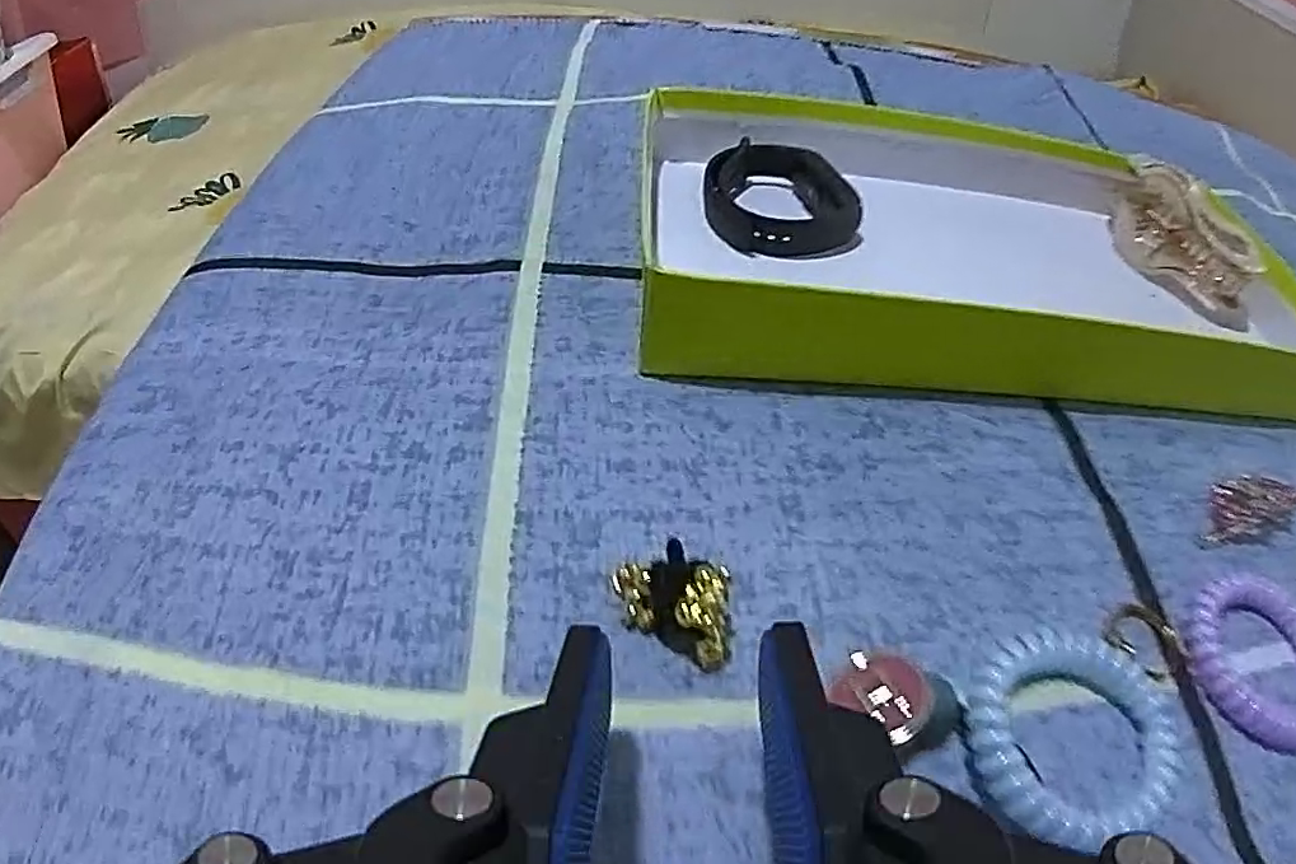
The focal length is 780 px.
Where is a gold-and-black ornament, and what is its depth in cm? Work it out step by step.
Position in the image: (677, 597)
Edges: (621, 565), (732, 630)
Apparent size = sqrt((732 - 621)^2 + (630 - 565)^2) = 129 px
Actual size: about 2.7 cm
Depth = focal length * actual size / apparent size = 780 * 2.7 / 129 = 16.3 cm
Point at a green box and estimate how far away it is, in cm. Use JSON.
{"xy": [948, 342], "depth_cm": 20.7}
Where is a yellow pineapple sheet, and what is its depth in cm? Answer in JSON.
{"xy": [96, 222], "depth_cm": 74.4}
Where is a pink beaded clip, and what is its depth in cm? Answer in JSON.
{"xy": [1253, 508], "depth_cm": 19.1}
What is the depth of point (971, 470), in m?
0.201
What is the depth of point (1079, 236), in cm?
31.0
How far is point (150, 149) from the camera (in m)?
0.891
